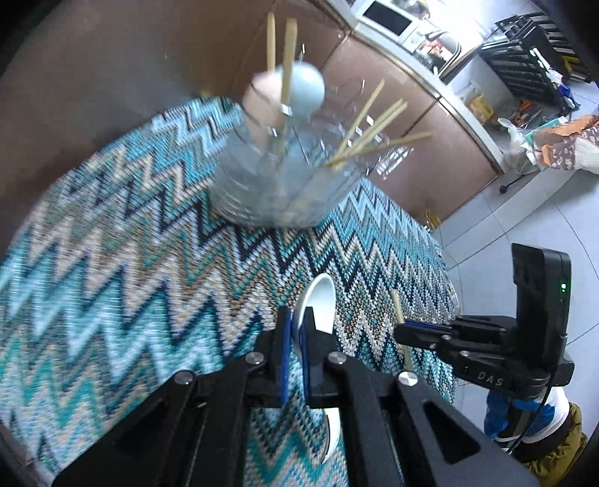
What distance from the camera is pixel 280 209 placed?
0.22 m

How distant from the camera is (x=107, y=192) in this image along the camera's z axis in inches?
6.57

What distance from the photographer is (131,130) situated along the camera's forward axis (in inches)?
8.58

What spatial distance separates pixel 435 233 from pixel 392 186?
0.33m

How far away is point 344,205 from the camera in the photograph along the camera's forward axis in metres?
0.34

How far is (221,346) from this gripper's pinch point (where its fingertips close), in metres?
0.08

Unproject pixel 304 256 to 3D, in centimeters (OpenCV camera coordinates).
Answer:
(1.0, 0.4, 25.0)

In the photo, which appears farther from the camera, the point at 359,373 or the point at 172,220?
the point at 172,220

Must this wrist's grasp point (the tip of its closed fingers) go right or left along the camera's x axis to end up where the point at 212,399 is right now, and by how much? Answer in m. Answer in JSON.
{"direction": "left", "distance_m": 0.025}

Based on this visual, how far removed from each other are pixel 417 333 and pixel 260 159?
0.18 m

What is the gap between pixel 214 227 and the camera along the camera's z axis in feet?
0.70

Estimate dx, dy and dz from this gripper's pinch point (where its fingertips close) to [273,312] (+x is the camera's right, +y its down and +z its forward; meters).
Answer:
(-0.020, 0.019, 0.068)

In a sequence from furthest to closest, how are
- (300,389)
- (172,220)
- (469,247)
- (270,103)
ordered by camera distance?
(469,247) > (172,220) > (300,389) > (270,103)

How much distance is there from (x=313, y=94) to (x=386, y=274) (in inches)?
9.91

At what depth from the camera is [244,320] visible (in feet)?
0.60

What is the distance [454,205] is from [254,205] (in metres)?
1.09

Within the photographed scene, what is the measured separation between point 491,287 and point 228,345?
1013 mm

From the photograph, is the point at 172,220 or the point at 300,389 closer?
the point at 300,389

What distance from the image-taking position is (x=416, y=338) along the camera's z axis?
0.15 meters

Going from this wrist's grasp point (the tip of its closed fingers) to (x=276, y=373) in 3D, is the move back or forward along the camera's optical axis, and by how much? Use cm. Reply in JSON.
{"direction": "back", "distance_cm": 5.6}

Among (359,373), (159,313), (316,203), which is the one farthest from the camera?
(316,203)

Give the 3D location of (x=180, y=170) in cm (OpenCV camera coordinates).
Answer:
(-13.1, -9.3, 22.5)

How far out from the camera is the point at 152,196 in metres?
0.19

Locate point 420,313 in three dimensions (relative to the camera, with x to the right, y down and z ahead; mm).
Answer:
(185, 91, 300)

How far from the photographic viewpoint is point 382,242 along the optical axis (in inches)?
13.50

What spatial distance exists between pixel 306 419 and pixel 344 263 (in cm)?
18.2
